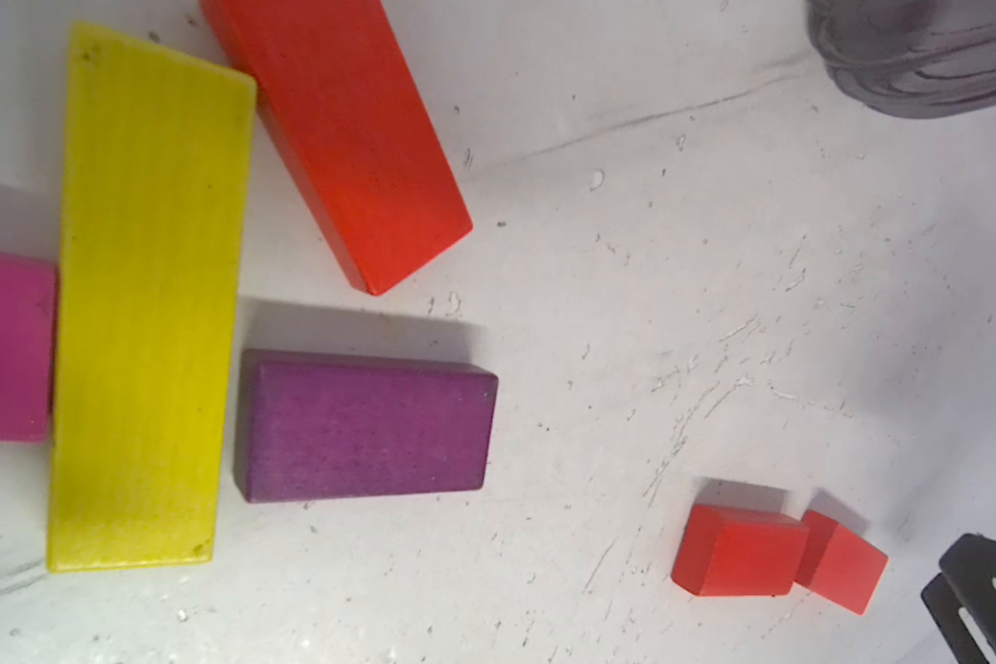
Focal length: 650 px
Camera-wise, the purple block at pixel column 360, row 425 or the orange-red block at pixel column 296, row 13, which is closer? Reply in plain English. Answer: Depth-wise, of the purple block at pixel column 360, row 425 and the orange-red block at pixel column 296, row 13, the nearer is the orange-red block.
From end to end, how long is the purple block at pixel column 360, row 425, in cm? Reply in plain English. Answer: The span of the purple block at pixel column 360, row 425 along its longest direction is 5.7 cm.
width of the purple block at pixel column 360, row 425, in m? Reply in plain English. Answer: For the purple block at pixel column 360, row 425, the width is 0.030 m.
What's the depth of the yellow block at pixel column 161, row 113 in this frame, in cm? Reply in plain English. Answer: From the viewpoint of this photo, the yellow block at pixel column 161, row 113 is 11.0 cm away.
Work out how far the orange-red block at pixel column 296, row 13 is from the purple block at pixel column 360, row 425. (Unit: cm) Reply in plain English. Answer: Measured in 3D, the distance from the orange-red block at pixel column 296, row 13 to the purple block at pixel column 360, row 425 is 7.6 cm.
